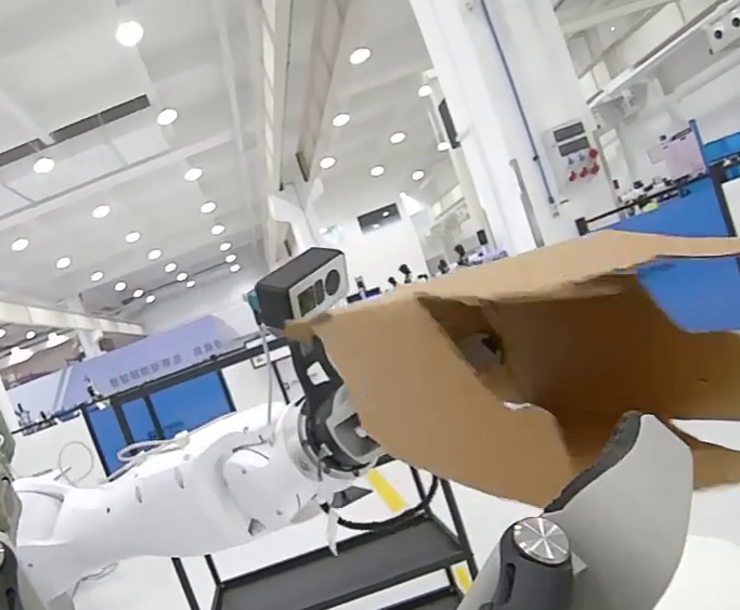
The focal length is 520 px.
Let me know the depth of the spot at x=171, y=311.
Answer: 605.5 cm.
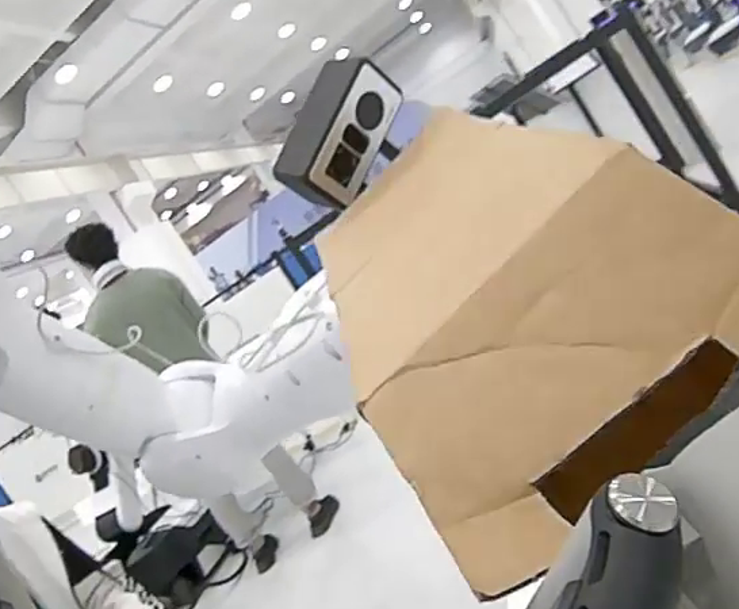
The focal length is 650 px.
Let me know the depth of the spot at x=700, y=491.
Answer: 8.9 cm.
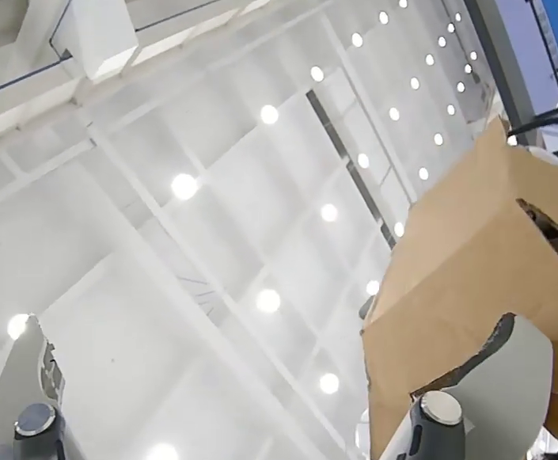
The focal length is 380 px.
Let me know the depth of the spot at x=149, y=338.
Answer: 423.8 cm.
